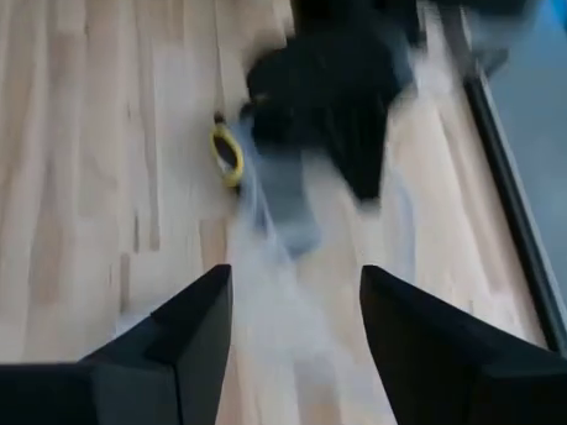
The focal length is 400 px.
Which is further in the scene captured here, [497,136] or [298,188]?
[497,136]

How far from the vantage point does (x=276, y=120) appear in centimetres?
46.4

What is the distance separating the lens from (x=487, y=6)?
0.615 feet

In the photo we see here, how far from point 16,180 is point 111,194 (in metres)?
0.10

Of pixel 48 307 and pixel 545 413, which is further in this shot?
pixel 48 307

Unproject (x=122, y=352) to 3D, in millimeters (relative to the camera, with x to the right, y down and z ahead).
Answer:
(-25, 22, 60)

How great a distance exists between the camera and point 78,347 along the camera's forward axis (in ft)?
1.26

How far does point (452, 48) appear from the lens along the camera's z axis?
24.77 inches

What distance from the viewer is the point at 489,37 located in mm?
578

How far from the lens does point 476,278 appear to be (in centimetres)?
51.2

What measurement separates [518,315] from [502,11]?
435 millimetres

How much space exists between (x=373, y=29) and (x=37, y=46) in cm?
48.4

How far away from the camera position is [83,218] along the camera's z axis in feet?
1.40

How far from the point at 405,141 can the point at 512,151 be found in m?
0.17

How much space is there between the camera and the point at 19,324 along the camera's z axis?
380 mm

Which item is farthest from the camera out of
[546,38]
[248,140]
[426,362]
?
[546,38]

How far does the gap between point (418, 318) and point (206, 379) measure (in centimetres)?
4.2

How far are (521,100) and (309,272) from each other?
180.6 cm

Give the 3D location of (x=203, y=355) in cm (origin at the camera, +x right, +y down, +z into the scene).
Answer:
(-1.5, 2.6, 7.3)

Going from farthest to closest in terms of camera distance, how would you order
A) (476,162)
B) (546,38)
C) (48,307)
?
1. (546,38)
2. (476,162)
3. (48,307)

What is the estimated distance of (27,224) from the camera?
0.41 metres

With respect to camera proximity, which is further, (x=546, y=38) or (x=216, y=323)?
(x=546, y=38)

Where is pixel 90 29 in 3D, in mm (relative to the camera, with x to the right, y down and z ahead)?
(-254, -242, 509)
